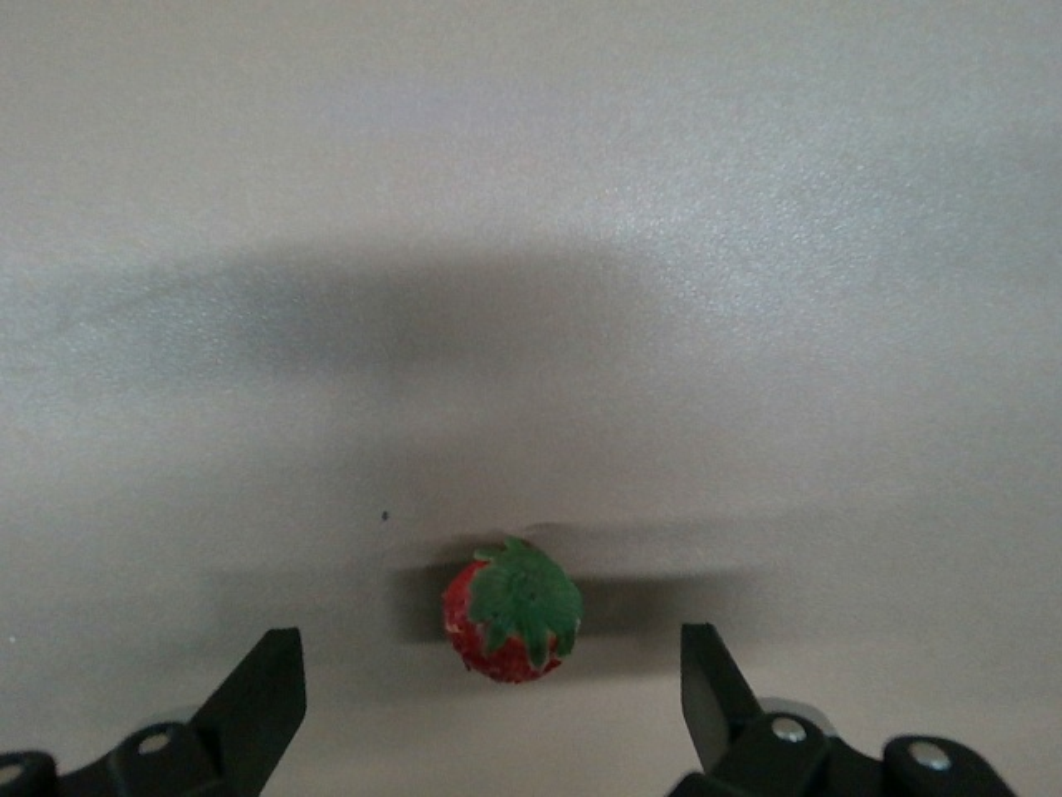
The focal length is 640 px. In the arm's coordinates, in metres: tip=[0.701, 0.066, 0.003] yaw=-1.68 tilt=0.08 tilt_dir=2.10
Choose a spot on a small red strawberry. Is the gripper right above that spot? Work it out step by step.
Small red strawberry: pixel (510, 606)
Where the gripper would land: (492, 634)
Gap right in the image ~ 0.005 m
Gap up in the image ~ 0.015 m
Image right, in the arm's axes = (cos(yaw), sin(yaw)) = (cos(-1.68), sin(-1.68)) = (-0.109, -0.994)
Image up, in the arm's axes = (-sin(yaw), cos(yaw)) = (0.994, -0.109)
Move = gap right * image right + gap up * image up = 0.005 * (-0.109, -0.994) + 0.015 * (0.994, -0.109) = (0.014, -0.007) m
Goal = tip + move = (0.701, 0.066) + (0.014, -0.007) = (0.715, 0.059) m
Length of the move = sqrt(0.014**2 + (-0.007)**2) = 0.016 m
Lined up (within 0.02 m)? 0.016 < 0.02, so yes
